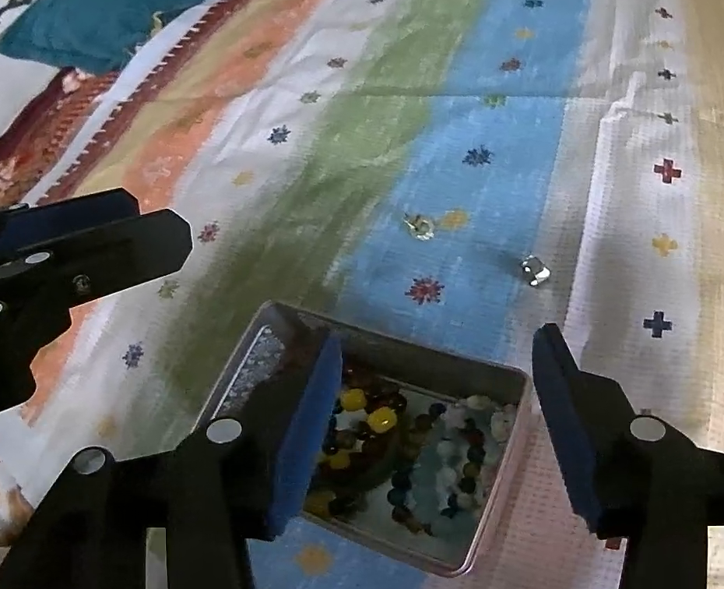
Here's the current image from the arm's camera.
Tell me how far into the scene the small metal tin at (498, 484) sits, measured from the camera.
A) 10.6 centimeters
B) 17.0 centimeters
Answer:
B)
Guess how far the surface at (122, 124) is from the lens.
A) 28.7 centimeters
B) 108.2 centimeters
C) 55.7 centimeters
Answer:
C)
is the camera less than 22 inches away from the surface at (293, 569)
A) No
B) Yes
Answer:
B)
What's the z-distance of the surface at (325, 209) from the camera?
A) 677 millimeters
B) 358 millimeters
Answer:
B)
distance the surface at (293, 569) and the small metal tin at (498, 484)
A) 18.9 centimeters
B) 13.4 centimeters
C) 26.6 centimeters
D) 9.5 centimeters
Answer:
B)
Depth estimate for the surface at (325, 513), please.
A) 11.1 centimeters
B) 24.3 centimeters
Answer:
B)
